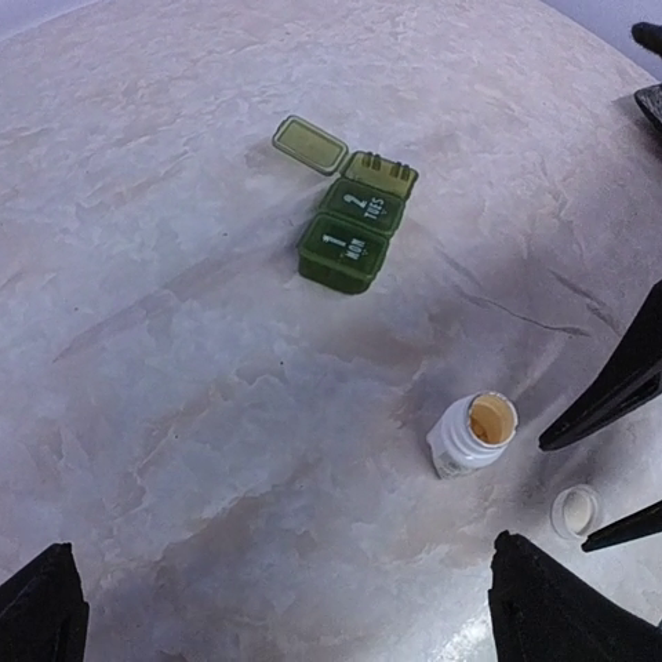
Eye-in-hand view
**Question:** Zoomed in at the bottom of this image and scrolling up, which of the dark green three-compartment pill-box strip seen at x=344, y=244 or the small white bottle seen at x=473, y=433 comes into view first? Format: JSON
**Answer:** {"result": "the small white bottle"}

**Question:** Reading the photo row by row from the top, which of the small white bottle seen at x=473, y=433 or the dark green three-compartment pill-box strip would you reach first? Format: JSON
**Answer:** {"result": "the dark green three-compartment pill-box strip"}

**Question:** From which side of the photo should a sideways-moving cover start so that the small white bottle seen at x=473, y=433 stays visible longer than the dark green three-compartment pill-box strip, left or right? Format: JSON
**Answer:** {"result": "left"}

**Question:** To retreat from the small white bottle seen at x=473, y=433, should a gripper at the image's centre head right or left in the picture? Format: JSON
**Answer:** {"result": "left"}

